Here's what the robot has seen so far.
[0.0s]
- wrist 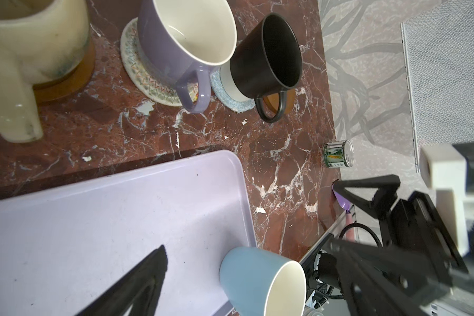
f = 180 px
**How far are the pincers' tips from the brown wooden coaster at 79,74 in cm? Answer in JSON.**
{"estimate_cm": 21.7}

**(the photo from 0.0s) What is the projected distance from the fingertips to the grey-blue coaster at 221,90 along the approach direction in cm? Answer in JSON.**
{"estimate_cm": 23.9}

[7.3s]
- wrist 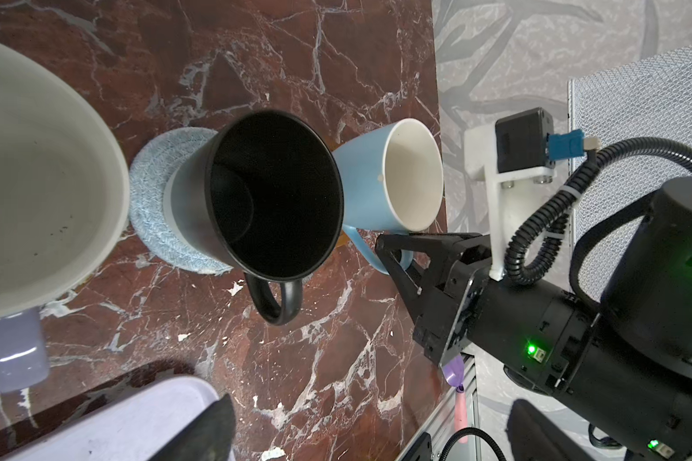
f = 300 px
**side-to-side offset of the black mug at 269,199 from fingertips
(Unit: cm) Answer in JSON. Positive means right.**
{"right_cm": -8.1}

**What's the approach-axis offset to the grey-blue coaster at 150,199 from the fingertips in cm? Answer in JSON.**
{"estimate_cm": 13.3}

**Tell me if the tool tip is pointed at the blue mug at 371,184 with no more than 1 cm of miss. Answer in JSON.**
{"estimate": false}

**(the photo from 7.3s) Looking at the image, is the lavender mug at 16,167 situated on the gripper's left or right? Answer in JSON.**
{"estimate": "left"}

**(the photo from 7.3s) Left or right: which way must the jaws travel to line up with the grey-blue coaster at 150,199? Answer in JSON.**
{"estimate": "left"}

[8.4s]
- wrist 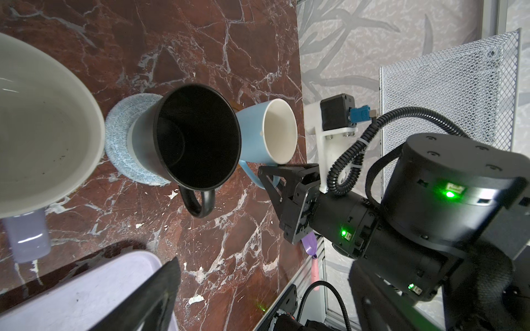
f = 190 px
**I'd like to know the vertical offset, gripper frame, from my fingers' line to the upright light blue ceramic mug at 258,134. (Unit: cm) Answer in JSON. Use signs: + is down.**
{"down_cm": -1.5}

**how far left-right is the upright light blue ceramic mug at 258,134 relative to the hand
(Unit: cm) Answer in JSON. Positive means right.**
{"right_cm": -0.6}

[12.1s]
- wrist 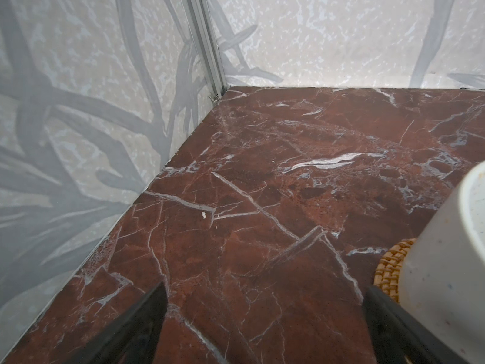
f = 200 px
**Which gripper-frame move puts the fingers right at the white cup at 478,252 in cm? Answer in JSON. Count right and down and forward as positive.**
{"right_cm": 7.4, "down_cm": -3.6, "forward_cm": -1.0}

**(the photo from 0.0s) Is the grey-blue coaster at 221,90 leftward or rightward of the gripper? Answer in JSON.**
{"estimate": "left"}

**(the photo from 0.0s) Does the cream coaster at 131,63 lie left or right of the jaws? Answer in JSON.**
{"estimate": "left"}

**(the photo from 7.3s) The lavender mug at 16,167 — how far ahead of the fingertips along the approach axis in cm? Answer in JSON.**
{"estimate_cm": 9.7}

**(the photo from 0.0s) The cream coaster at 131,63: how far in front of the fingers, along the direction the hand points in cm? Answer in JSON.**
{"estimate_cm": 16.3}

